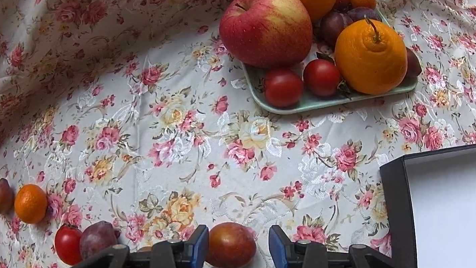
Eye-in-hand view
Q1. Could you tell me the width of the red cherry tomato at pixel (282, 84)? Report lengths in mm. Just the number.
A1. 33

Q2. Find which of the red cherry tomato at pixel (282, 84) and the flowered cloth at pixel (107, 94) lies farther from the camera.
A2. flowered cloth

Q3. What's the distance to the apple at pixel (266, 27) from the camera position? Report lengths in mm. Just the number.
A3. 163

